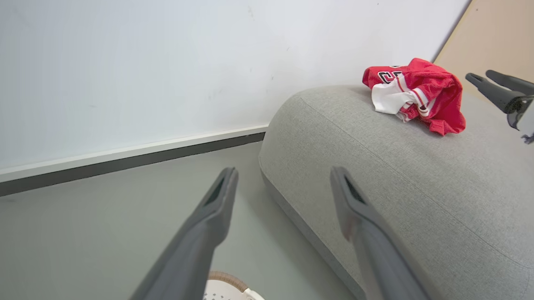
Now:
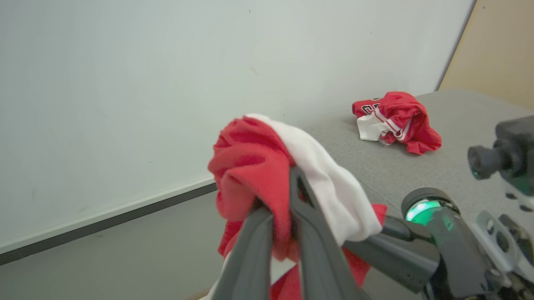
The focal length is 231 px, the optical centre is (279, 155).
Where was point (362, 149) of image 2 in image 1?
[378, 121]
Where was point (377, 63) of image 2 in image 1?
[376, 42]
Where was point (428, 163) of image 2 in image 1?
[451, 146]
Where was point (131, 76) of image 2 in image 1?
out of view
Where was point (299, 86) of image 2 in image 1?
[297, 45]
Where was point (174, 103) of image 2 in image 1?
[138, 25]
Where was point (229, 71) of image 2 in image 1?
[219, 0]
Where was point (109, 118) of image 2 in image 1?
[33, 25]
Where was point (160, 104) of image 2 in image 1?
[116, 22]
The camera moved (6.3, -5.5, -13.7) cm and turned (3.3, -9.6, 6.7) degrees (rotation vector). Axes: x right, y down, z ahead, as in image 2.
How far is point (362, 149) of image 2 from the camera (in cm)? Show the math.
In image 1: (378, 121)
Lens distortion: small
Without the rotation = (378, 121) rotated by (-3.3, 9.6, -6.7) degrees = (422, 117)
Shift in x = 422 - 362 = 60 px
Pixels from centre = 422 - 279 = 143 px
Depth = (focal length · move right - pixels from centre · move ahead) / shift = (231 · 6.3 - 143 · (-13.7)) / 60 = (1455.3 - (-1959.1)) / 60 = 3414.4 / 60 = 56.9 cm
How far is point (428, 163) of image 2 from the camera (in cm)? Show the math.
In image 1: (451, 146)
Lens distortion: small
Without the rotation = (451, 146) rotated by (-3.3, 9.6, -6.7) degrees = (518, 133)
Shift in x = 518 - 428 = 90 px
Pixels from centre = 518 - 279 = 239 px
Depth = (focal length · move right - pixels from centre · move ahead) / shift = (231 · 6.3 - 239 · (-13.7)) / 90 = (1455.3 - (-3274.3)) / 90 = 4729.6 / 90 = 52.6 cm
